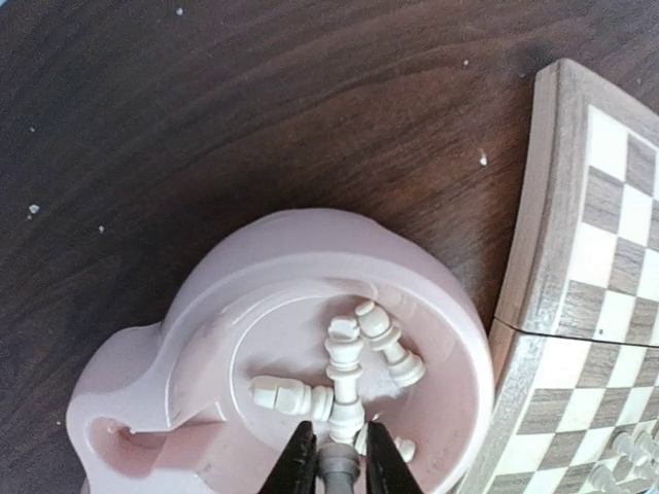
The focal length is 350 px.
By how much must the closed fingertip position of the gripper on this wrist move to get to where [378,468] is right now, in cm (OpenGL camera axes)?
(0.8, 0.5, 2.4)

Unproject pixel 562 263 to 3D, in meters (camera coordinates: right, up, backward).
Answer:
(0.108, -0.003, -0.145)

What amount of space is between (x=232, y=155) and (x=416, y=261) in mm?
97

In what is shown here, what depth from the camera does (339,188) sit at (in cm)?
15.9

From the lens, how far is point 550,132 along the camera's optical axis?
0.141m

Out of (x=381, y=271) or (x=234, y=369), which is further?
(x=234, y=369)

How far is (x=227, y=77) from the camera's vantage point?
5.85 inches

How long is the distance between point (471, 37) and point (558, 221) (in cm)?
10.7

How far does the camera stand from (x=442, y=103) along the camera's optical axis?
0.514ft

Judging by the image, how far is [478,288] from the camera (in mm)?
170

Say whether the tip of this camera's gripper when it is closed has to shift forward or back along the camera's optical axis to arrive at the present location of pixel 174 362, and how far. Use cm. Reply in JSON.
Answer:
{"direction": "forward", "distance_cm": 2.0}

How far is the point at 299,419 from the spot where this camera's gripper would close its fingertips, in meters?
0.075

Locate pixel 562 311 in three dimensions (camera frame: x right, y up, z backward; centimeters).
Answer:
(11.2, -2.7, -14.8)

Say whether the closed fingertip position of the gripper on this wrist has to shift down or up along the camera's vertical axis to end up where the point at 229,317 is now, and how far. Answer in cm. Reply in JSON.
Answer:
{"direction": "up", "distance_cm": 3.1}

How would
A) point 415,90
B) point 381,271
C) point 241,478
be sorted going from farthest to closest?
1. point 415,90
2. point 241,478
3. point 381,271

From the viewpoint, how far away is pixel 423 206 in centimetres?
16.2

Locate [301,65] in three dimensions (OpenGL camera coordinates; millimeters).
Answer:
(-18, 93, -150)

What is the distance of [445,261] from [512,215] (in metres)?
0.045

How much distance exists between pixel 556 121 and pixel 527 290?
8.4 cm

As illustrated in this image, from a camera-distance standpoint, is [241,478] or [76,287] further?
[76,287]

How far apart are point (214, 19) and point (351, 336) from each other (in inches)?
6.78

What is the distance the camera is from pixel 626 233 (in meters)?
0.146

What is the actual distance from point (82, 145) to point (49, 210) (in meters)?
0.043

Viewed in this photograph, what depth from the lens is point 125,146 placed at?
149 millimetres

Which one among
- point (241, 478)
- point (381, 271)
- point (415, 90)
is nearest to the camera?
point (381, 271)

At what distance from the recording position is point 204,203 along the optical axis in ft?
0.510

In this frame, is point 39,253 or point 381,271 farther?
point 39,253
